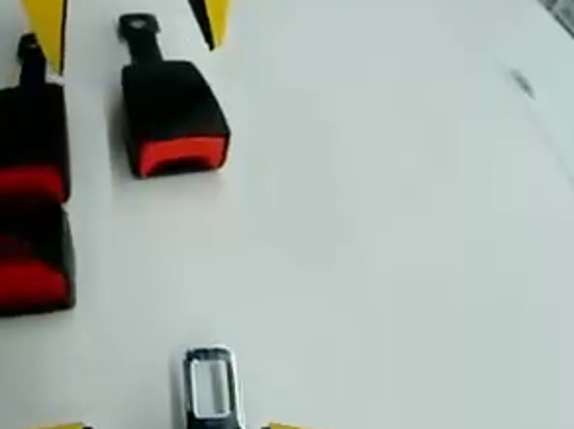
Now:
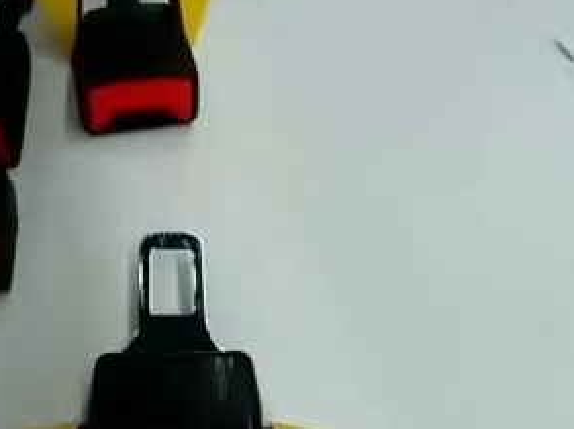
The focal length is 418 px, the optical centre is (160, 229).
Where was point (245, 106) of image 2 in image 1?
[262, 152]
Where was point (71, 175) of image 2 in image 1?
[121, 212]
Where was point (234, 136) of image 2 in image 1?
[255, 178]
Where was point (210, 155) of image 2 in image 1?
[237, 195]
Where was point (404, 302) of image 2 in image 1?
[397, 314]
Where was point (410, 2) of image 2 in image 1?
[395, 47]
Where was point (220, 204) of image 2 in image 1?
[248, 238]
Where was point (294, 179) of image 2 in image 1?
[306, 215]
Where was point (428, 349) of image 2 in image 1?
[418, 351]
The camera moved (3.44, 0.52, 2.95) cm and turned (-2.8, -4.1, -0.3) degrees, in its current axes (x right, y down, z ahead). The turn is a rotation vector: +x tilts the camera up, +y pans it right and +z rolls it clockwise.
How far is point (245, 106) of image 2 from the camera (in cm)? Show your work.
In image 1: (262, 152)
Lens distortion: small
With the camera's turn undone = (262, 152) rotated by (2.8, 4.1, 0.3) degrees = (296, 129)
Disparity in x = 296 - 245 = 51 px
Pixels from centre = 296 - 160 = 136 px
Depth = (focal length * move right - pixels from centre * move ahead) / disparity = (418 * 3.44 - 136 * 2.95) / 51 = (1437.92 - 401.2) / 51 = 1036.72 / 51 = 20.3 cm
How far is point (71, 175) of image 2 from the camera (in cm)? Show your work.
In image 1: (121, 212)
Lens distortion: small
With the camera's turn undone = (121, 212) rotated by (2.8, 4.1, 0.3) degrees = (151, 191)
Disparity in x = 151 - 71 = 80 px
Pixels from centre = 151 - 160 = -9 px
Depth = (focal length * move right - pixels from centre * move ahead) / disparity = (418 * 3.44 - (-9) * 2.95) / 80 = (1437.92 - (-26.55)) / 80 = 1464.47 / 80 = 18.3 cm
